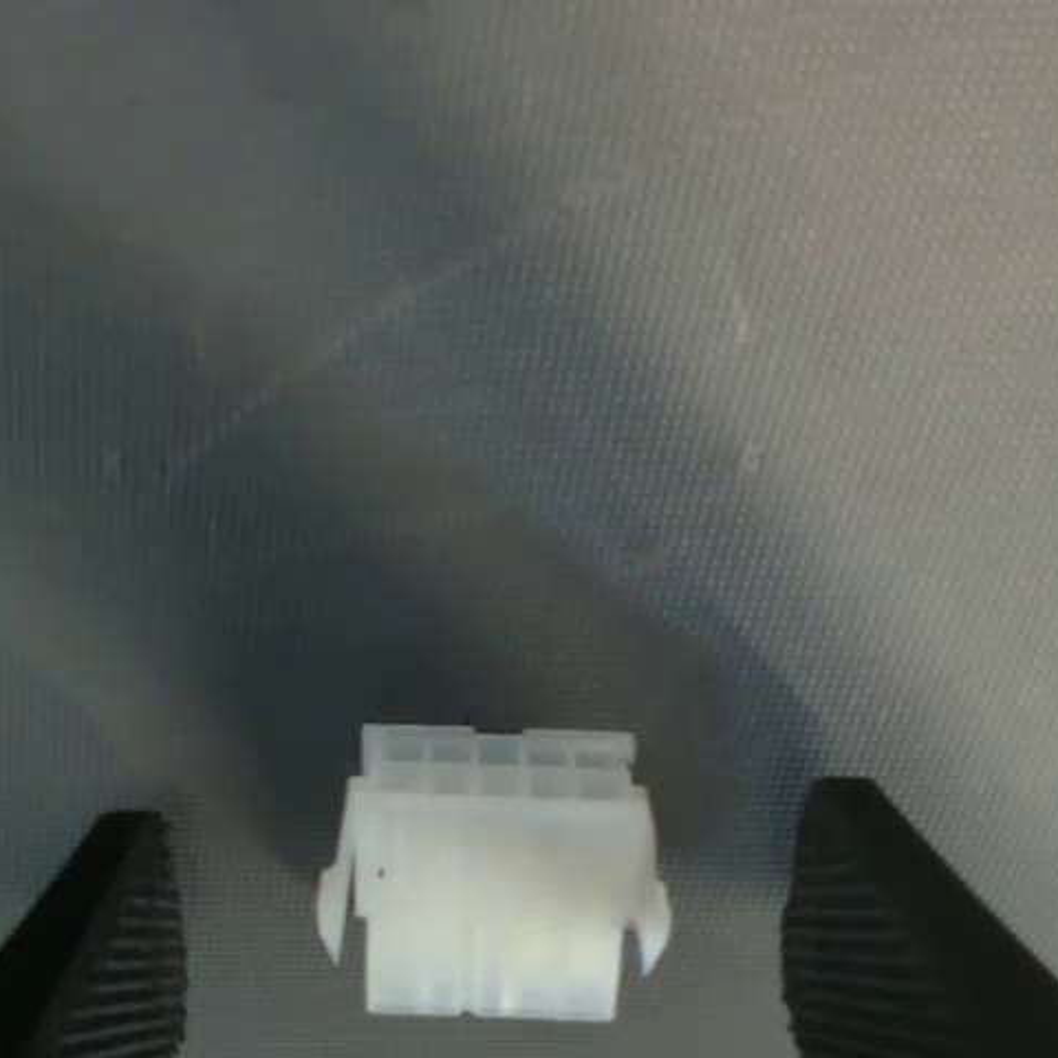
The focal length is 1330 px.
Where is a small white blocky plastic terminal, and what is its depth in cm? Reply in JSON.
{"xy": [497, 854], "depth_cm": 10.9}
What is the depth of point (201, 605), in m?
0.108
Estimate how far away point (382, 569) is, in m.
0.107
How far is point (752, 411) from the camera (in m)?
0.101
